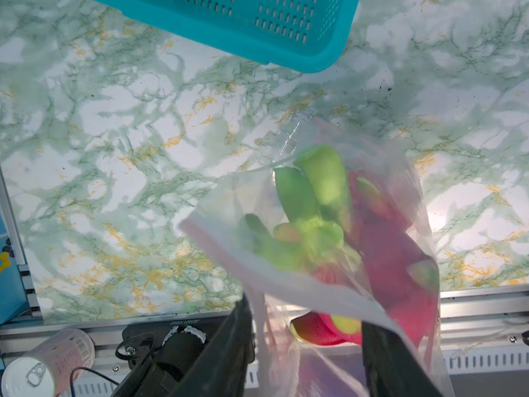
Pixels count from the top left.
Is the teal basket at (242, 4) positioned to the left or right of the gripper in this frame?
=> left
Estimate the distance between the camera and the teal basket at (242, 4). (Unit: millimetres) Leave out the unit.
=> 313
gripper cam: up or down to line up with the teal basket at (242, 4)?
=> up
